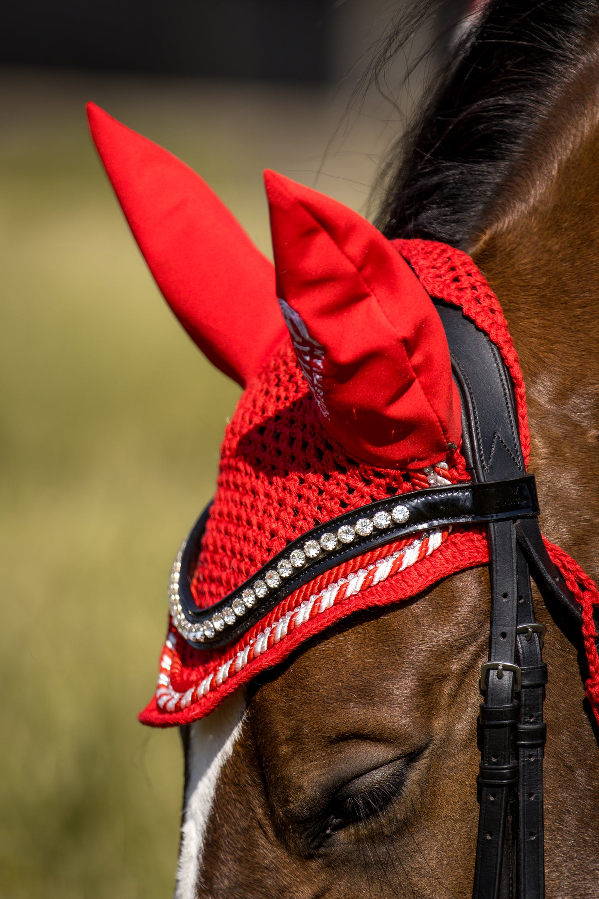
What is the longest measurement of the red ear cover seen at <362, 331>? Roughly is fine. Write numbers in words. seventeen centimetres
For a two-finger grasp, how wide is the black leather bridle? Roughly is fine. Write numbers in words. twenty-two centimetres
Jaw opening for the red and white twisted cord trim? Roughly is fine. Write numbers in words. one centimetre
